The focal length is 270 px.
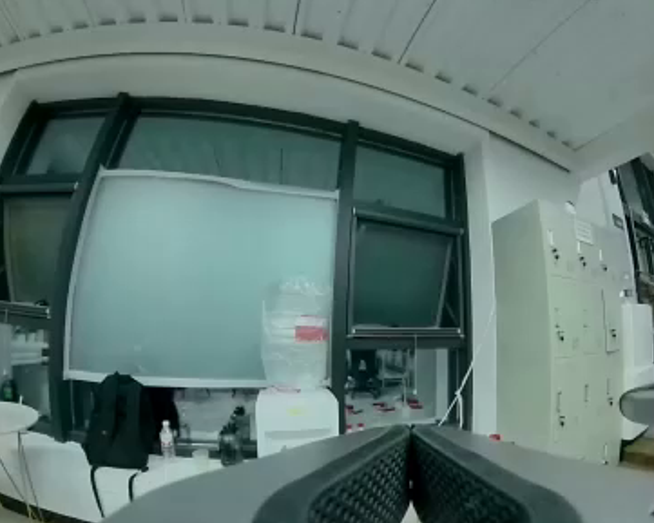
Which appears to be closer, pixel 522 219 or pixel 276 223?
pixel 522 219

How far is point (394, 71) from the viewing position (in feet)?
5.57

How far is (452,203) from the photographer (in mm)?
2062

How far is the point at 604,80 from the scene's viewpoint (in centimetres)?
115.8

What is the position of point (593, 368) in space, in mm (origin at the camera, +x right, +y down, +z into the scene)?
(1484, 607, 1008)

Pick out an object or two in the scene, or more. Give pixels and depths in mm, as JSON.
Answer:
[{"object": "dispenser", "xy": [299, 415], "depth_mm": 929}]

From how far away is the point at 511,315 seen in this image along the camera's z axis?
4.309ft

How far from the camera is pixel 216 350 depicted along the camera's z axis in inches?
60.94

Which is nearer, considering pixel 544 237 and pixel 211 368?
pixel 544 237

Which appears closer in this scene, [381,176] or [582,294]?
[582,294]

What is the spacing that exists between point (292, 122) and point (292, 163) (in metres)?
0.33

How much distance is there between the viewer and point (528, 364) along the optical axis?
113.1 cm

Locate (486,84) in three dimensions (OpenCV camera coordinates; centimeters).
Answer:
(109.3, -137.7, 163.9)

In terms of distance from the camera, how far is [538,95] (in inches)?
61.03

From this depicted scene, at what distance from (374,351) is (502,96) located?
2.18 metres

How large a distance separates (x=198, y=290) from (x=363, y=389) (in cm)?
117.7

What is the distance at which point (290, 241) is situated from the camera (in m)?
1.75

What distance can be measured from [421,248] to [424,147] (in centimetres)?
87.2
